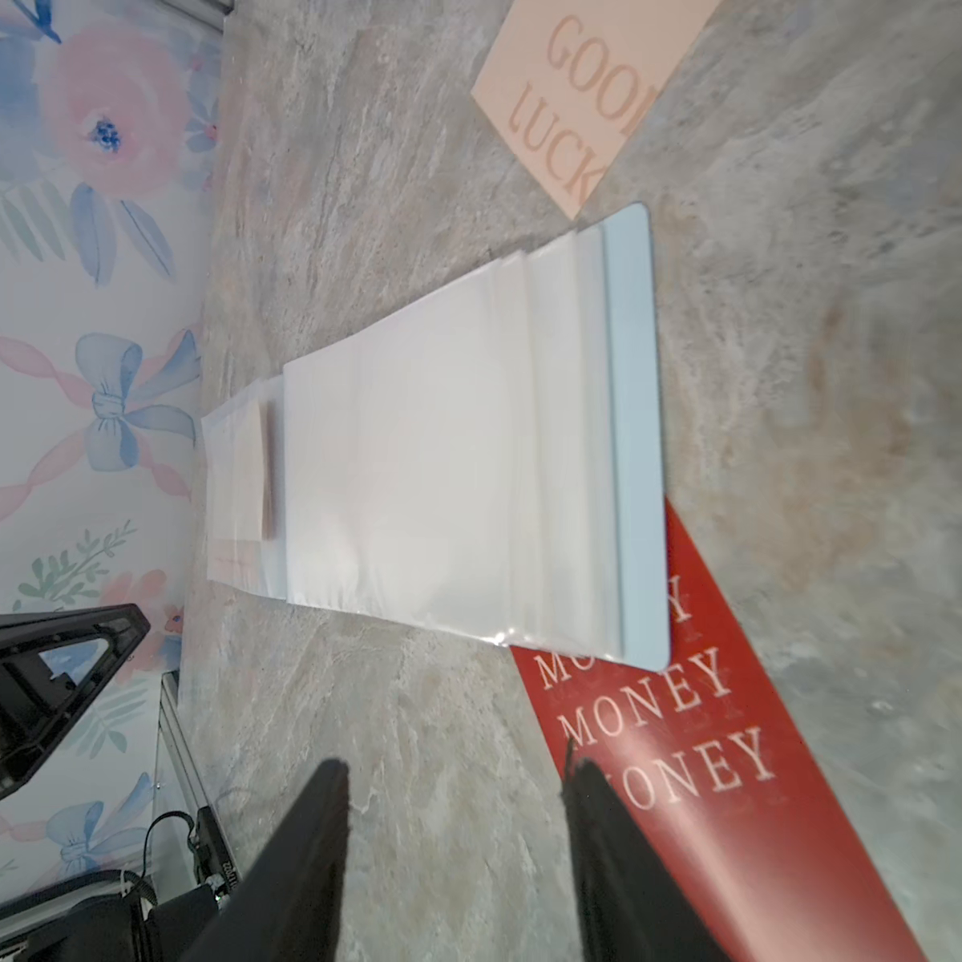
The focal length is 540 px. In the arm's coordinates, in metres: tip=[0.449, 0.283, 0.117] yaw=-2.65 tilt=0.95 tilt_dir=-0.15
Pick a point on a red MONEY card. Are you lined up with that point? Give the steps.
Red MONEY card: at (688, 749)
Going straight down, the gripper lands at: (724, 672)
Error right in the image ≈ -0.012 m
Error up in the image ≈ -0.025 m
Image right, in the arm's axes = (cos(yaw), sin(yaw)) = (cos(-2.65), sin(-2.65)) = (-0.882, -0.472)
Image up, in the arm's axes = (-sin(yaw), cos(yaw)) = (0.472, -0.882)
Move = error right · image right + error up · image up = -0.012 · (-0.882, -0.472) + (-0.025) · (0.472, -0.882) = (-0.001, 0.028) m
Target = tip + move = (0.449, 0.283) + (-0.001, 0.028) = (0.448, 0.311) m
Distance to move = √((-0.001)² + 0.028²) = 0.028 m
Lined up (within 0.02 m)? 0.028 ≥ 0.02, so no
